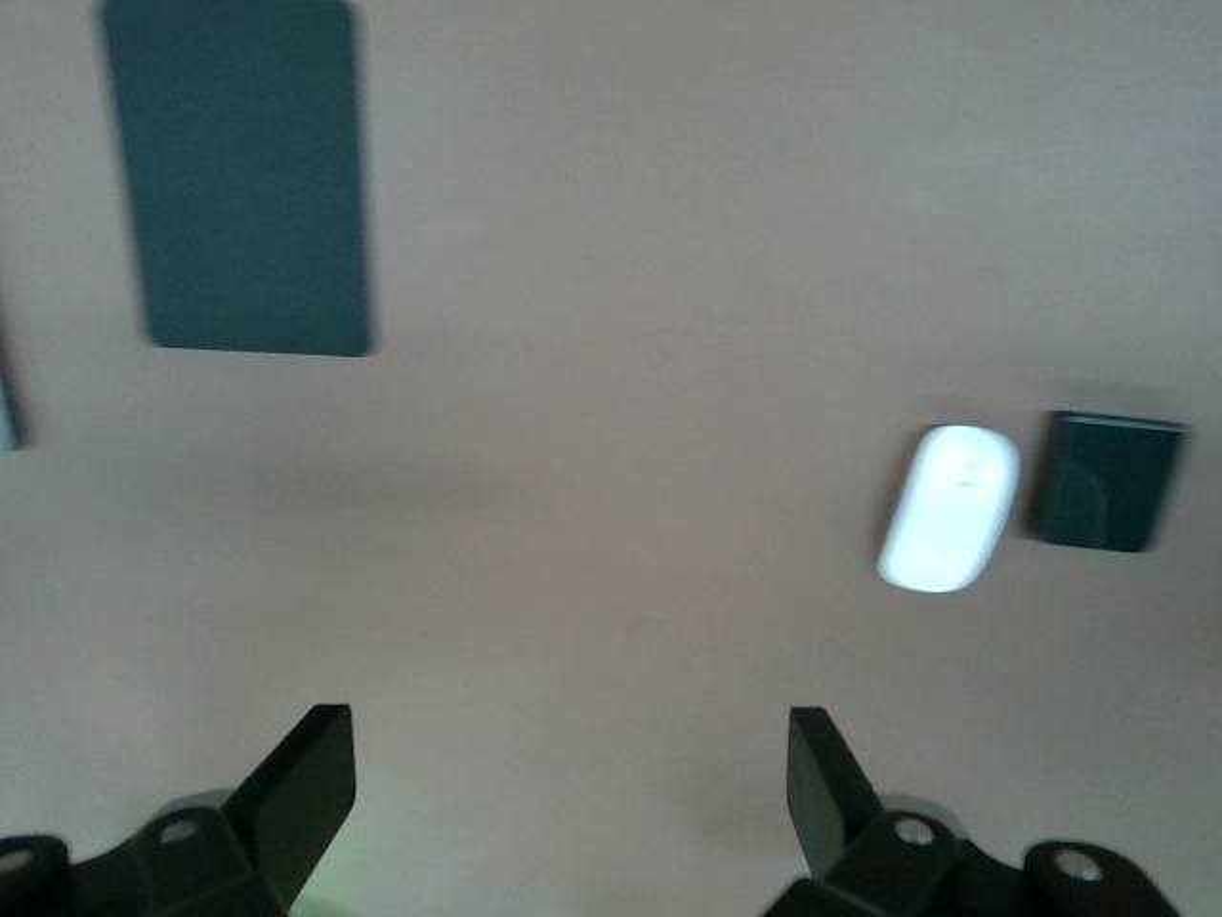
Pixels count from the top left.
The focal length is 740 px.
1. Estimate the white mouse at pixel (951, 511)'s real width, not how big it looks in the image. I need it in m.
The white mouse at pixel (951, 511): about 0.063 m.
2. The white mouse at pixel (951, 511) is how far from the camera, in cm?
Its depth is about 45.1 cm.
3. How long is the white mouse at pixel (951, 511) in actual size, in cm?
My estimate is 10.9 cm.
